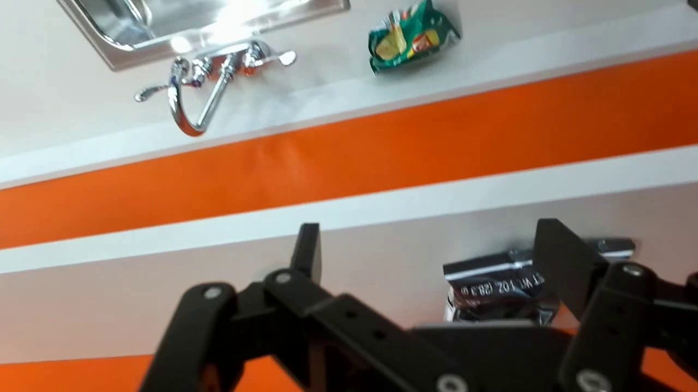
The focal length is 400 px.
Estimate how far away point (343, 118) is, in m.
0.715
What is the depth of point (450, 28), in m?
0.665
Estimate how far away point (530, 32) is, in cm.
68.7
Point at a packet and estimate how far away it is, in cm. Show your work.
Position in the image: (415, 31)
Edges: (369, 47), (448, 20)
Size in pixels = sqrt((448 - 369)^2 + (47 - 20)^2) = 83 px
True size: about 13.5 cm
Distance = focal length * true size / size in pixels = 400 * 13.5 / 83 = 65.1 cm
